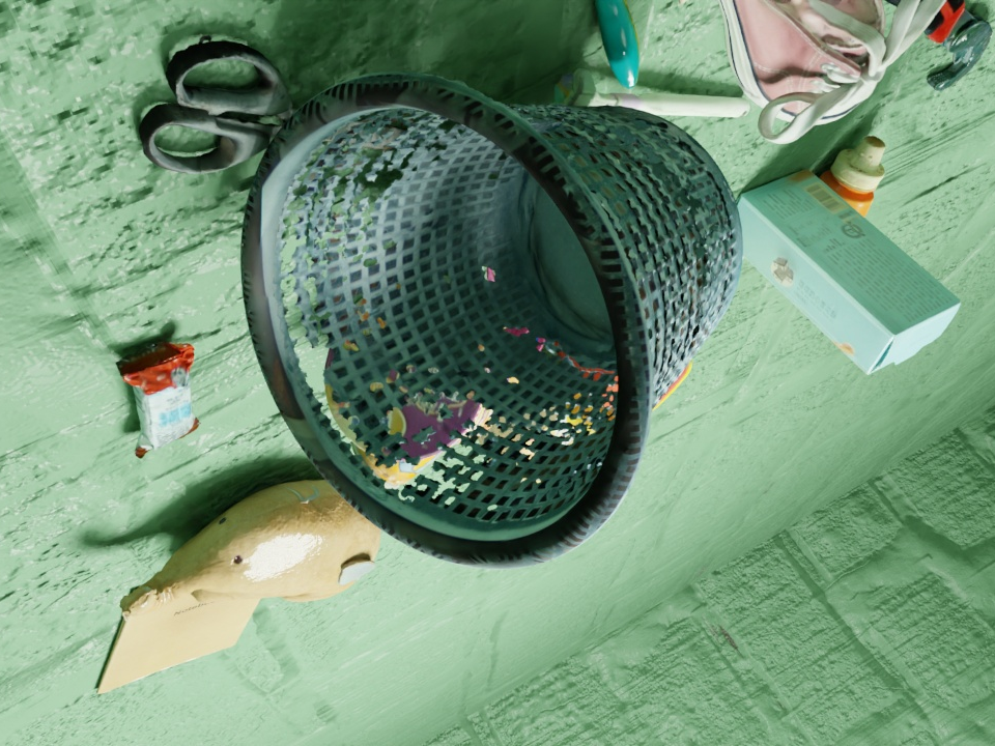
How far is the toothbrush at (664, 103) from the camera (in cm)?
58.4
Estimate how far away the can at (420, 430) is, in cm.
72.7
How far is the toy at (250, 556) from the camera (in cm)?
74.6
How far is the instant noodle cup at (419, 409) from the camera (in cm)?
63.3
